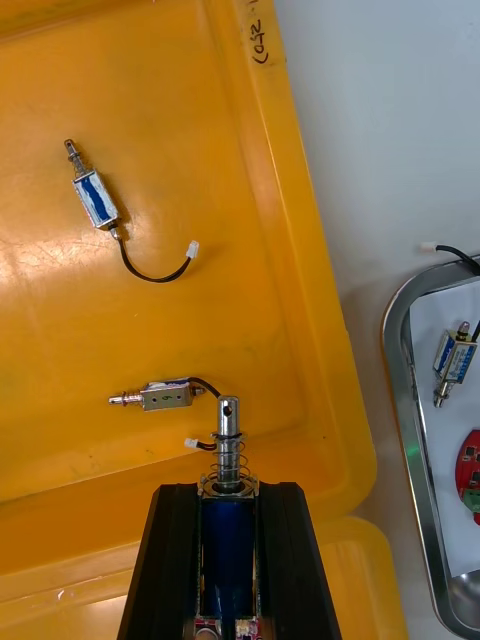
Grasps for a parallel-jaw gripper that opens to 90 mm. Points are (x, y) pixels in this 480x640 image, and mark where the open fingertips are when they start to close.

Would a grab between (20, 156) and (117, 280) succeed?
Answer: No

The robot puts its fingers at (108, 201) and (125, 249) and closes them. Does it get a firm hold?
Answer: No

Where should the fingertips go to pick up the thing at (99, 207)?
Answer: [[68, 206], [124, 176]]

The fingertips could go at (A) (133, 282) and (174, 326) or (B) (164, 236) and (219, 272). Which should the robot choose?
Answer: B

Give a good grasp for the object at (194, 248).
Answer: [[164, 249], [198, 283]]

